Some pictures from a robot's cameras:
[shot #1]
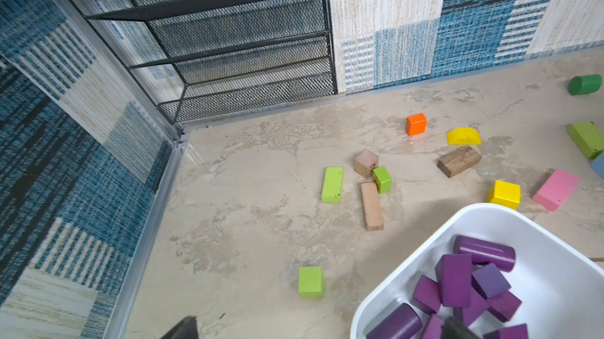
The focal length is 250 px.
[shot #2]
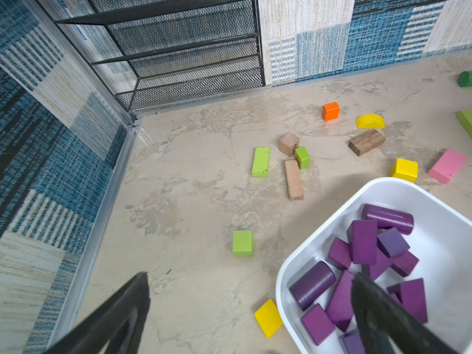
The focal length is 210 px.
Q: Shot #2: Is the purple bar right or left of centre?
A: Right
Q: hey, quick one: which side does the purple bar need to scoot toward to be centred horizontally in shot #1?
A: Left
